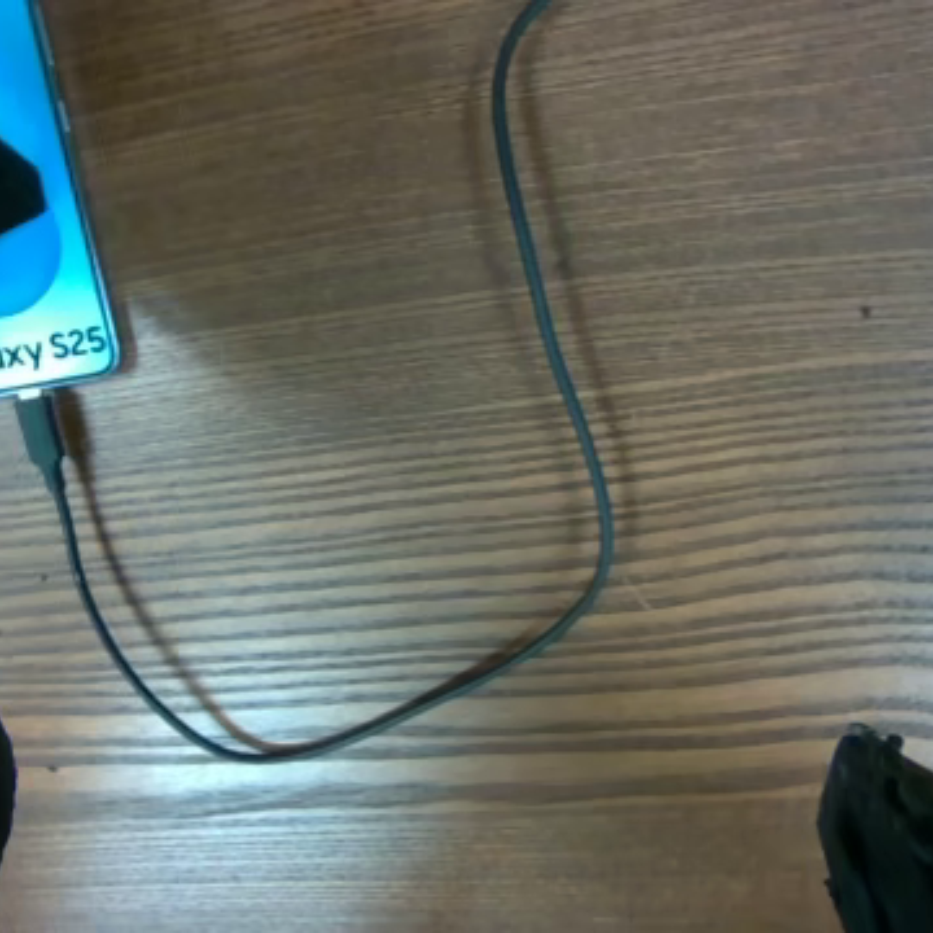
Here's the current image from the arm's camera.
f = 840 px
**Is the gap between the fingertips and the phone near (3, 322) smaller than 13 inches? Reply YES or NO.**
YES

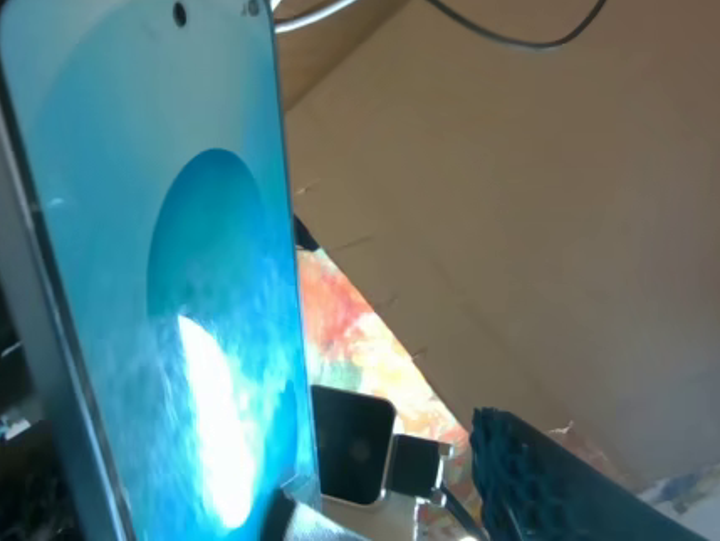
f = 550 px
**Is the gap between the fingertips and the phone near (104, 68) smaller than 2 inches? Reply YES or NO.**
NO

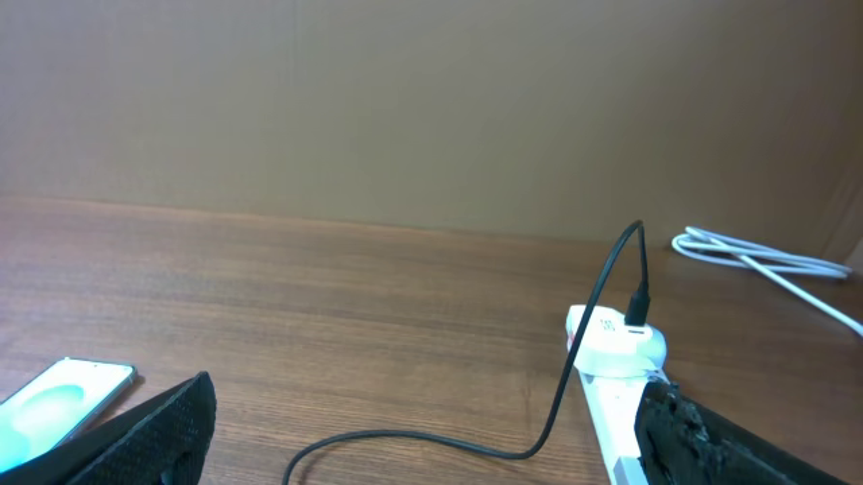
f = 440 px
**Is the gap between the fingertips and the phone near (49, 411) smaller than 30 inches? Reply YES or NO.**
YES

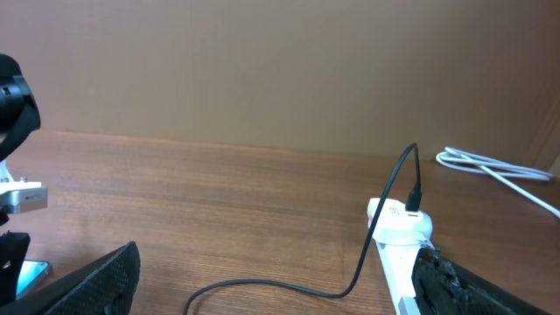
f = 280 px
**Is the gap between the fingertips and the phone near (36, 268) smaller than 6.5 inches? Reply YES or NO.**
NO

